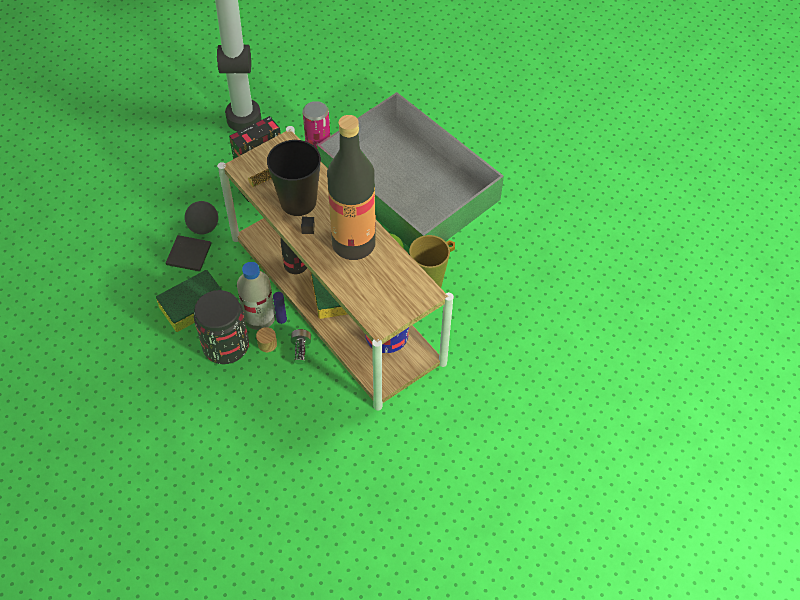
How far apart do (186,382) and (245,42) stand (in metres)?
0.90

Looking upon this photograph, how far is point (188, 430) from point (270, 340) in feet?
0.72

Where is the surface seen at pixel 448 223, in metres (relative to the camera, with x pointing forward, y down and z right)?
(2.065, -0.151, 0.095)

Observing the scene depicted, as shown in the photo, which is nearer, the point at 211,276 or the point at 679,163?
the point at 211,276

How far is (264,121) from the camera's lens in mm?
2059

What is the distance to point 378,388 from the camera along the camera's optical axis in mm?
1828

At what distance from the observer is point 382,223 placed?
6.989 ft

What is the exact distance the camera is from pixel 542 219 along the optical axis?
214.3cm

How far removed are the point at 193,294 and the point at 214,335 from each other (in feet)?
0.54

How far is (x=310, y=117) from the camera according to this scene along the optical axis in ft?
6.93

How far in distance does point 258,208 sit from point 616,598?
903mm

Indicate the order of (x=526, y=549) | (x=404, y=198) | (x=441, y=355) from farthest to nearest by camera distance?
(x=404, y=198)
(x=441, y=355)
(x=526, y=549)

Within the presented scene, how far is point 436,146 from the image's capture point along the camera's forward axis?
2232mm

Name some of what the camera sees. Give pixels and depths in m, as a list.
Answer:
- bolt (300, 344): 1.939 m
- tile (188, 253): 2.077 m

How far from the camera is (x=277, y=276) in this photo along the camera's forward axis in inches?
80.23

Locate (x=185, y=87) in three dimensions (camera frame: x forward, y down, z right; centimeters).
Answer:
(234.0, -47.4, -47.8)

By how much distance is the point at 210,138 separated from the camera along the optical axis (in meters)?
2.26

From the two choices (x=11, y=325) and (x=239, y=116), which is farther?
(x=239, y=116)
